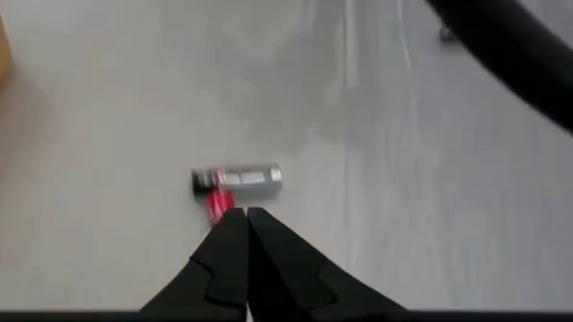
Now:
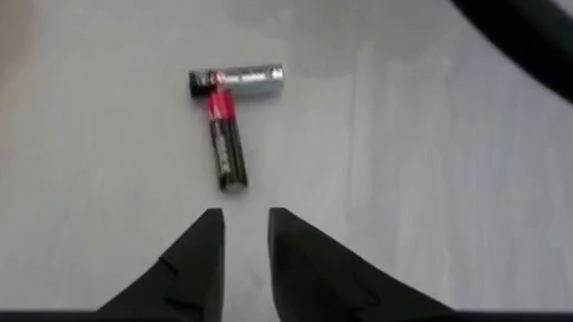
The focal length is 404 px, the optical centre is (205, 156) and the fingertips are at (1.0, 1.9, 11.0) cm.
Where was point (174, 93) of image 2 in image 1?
[176, 192]
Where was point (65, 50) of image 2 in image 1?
[74, 148]
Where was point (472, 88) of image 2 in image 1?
[461, 183]
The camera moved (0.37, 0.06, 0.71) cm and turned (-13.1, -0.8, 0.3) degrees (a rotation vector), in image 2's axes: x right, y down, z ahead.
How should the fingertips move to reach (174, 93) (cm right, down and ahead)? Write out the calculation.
In image 1: (176, 192)
Lens distortion: small
With the camera's turn undone = (176, 192) rotated by (13.1, 0.8, -0.3) degrees = (181, 99)
Parallax in x = 181 - 174 = 7 px, too small to triangulate
Estimated depth ≈ 21.6 cm
Right of the camera = (x - centre x) * depth / focal length = (174 - 205) * 21.6 / 404 = -1.7 cm
Down from the camera = (y - centre y) * depth / focal length = (93 - 156) * 21.6 / 404 = -3.4 cm
From the fingertips = (right, down, depth) - fingertips = (-1.7, -3.4, 21.6) - (1.0, 1.9, 11.0) = (-2.7, -5.3, 10.6) cm
Would the fingertips close on that exact spot? no
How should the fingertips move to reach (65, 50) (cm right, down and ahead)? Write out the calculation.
In image 1: (74, 148)
Lens distortion: small
With the camera's turn undone = (74, 148) rotated by (13.1, 0.8, -0.3) degrees = (76, 54)
Parallax in x = 76 - 65 = 11 px
Pixels from centre = 76 - 205 = -129 px
Depth = (focal length * move right - pixels from centre * move ahead) / parallax = (404 * 0.37 - (-129) * 0.71) / 11 = (149.48 - (-91.59)) / 11 = 241.07 / 11 = 21.9 cm
Right of the camera = (x - centre x) * depth / focal length = (65 - 205) * 21.9 / 404 = -7.6 cm
Down from the camera = (y - centre y) * depth / focal length = (50 - 156) * 21.9 / 404 = -5.7 cm
From the fingertips = (right, down, depth) - fingertips = (-7.6, -5.7, 21.9) - (1.0, 1.9, 11.0) = (-8.6, -7.6, 10.9) cm
Would the fingertips close on that exact spot? no
